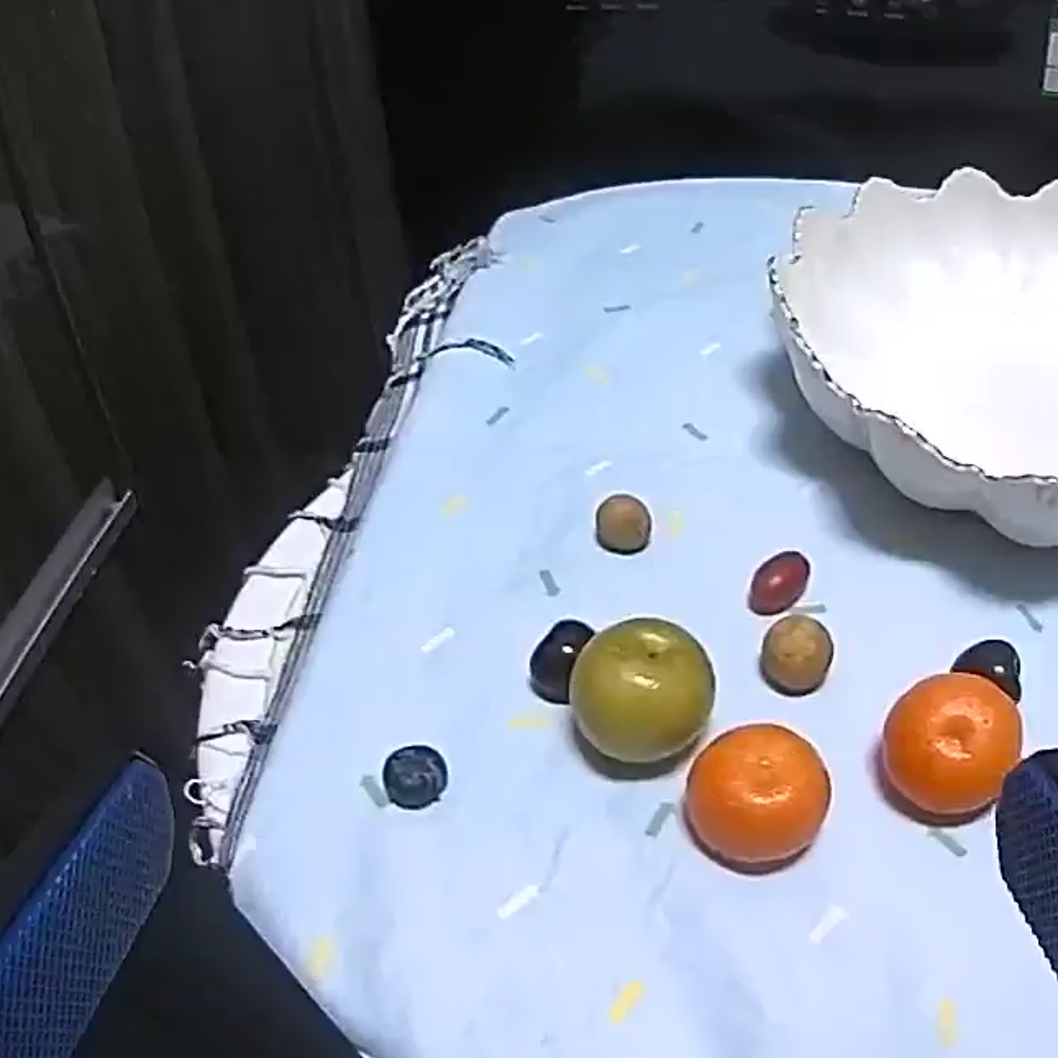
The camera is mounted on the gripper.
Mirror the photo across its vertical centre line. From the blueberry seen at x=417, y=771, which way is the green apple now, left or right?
Left.
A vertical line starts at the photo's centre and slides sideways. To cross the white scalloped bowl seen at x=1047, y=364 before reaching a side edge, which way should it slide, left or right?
Right.
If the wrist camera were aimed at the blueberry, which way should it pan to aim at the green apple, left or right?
Right.
